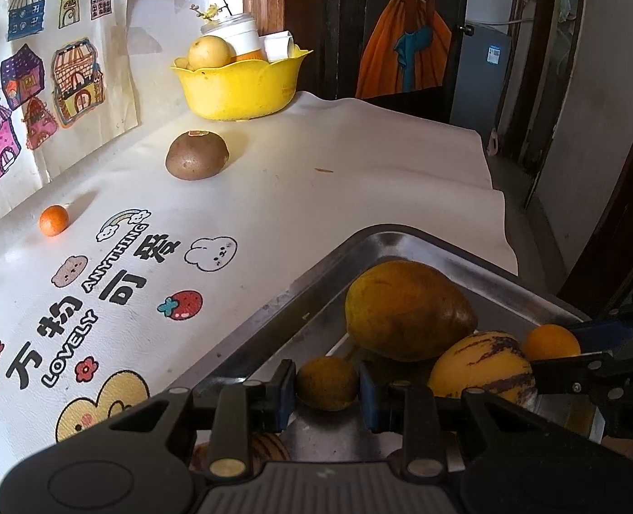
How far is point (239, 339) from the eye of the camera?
0.173 m

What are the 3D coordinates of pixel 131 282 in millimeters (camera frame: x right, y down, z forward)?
(-139, 17, 224)

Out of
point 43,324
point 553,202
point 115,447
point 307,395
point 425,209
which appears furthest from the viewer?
point 553,202

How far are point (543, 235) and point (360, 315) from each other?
1.471m

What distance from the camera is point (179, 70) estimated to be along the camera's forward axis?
38.5 centimetres

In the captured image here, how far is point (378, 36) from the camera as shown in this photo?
774mm

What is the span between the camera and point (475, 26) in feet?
4.331

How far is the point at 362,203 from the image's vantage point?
30.2 centimetres

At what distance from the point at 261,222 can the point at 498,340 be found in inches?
8.10

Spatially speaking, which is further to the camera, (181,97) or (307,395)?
(181,97)

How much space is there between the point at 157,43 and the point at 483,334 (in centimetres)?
56.0

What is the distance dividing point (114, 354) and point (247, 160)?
259mm

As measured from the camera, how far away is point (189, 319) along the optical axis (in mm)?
202

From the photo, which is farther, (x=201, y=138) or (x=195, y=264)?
(x=201, y=138)

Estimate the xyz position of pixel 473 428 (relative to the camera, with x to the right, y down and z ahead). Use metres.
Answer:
(0.041, 0.044, 0.073)

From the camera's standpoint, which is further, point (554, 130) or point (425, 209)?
point (554, 130)

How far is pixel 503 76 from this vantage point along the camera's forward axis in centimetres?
147.0

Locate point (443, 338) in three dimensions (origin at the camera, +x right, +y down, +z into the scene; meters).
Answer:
(0.061, 0.039, 0.150)

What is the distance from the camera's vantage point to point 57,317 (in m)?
0.195

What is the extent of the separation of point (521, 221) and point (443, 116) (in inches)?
24.94

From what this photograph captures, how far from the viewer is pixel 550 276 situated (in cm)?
110.1

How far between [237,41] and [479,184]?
0.367 metres

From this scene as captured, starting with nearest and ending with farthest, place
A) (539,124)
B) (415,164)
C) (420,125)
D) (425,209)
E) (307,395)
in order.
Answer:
(307,395), (425,209), (415,164), (420,125), (539,124)
